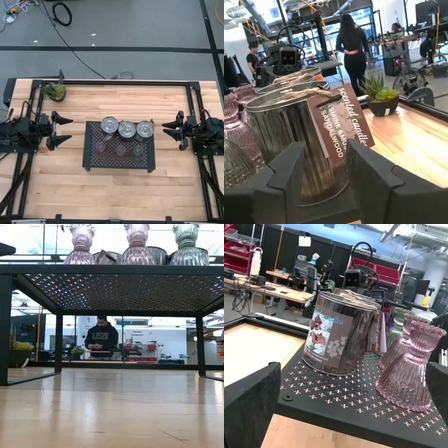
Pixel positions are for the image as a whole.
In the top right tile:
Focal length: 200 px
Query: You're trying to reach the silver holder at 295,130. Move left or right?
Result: Confirmed: left.
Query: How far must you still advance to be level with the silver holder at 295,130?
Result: 62 mm.
